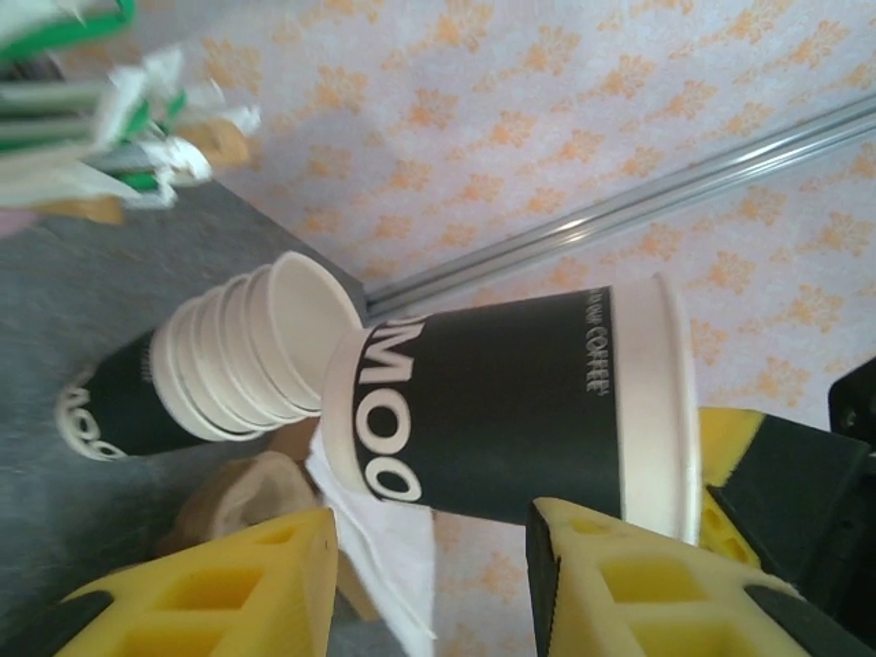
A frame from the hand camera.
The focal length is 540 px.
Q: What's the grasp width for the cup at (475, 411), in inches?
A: 2.6in
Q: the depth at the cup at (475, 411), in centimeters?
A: 15.4cm
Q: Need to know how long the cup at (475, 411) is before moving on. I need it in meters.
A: 0.110m
